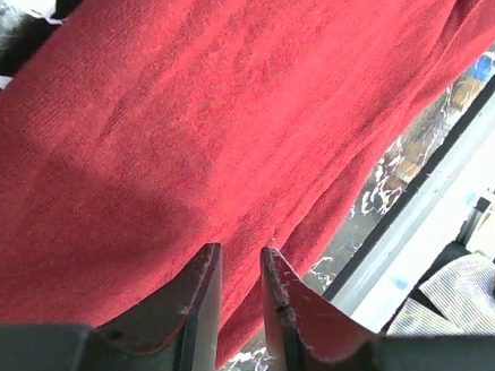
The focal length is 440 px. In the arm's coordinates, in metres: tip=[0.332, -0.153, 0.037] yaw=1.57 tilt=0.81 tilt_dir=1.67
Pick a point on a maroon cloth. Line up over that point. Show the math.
Maroon cloth: at (220, 96)
Where the gripper would land: (206, 232)
Offset right in the picture: about 0.010 m
Offset up in the picture: about 0.051 m
Picture right, in the arm's axes = (cos(yaw), sin(yaw)) = (cos(1.57), sin(1.57)) = (0.001, 1.000)
Picture up, in the arm's axes = (-sin(yaw), cos(yaw)) = (-1.000, 0.001)
Move = offset right * picture right + offset up * picture up = 0.010 * (0.001, 1.000) + 0.051 * (-1.000, 0.001) = (-0.051, 0.010) m
Goal = tip + move = (0.332, -0.153) + (-0.051, 0.010) = (0.281, -0.143) m
Length of the move = sqrt((-0.051)^2 + 0.010^2) = 0.052 m
Lined up before moving (within 0.02 m)? 0.052 >= 0.02, so no
